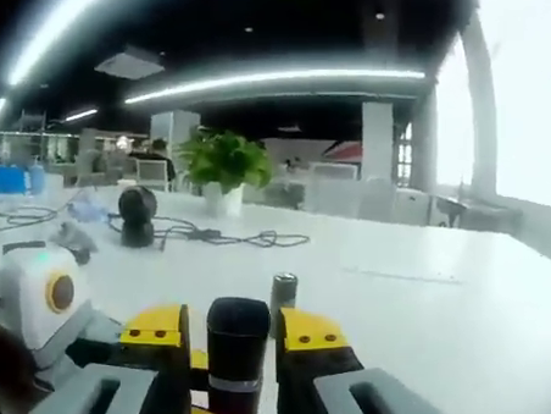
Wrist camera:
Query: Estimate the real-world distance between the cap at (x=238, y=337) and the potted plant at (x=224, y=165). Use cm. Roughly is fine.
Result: roughly 80 cm
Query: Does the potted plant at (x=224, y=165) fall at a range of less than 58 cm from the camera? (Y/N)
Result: N
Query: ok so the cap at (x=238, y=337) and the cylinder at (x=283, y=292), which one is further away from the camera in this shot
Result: The cylinder is further away.
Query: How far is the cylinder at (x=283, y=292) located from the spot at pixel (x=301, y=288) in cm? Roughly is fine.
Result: They're about 16 cm apart.
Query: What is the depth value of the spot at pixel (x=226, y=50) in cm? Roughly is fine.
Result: 300 cm from the camera.
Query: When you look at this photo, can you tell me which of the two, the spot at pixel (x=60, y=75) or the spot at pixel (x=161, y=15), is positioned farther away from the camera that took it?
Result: The spot at pixel (x=60, y=75) is more distant.
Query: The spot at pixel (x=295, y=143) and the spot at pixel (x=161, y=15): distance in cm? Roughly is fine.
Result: Estimated: 314 cm.
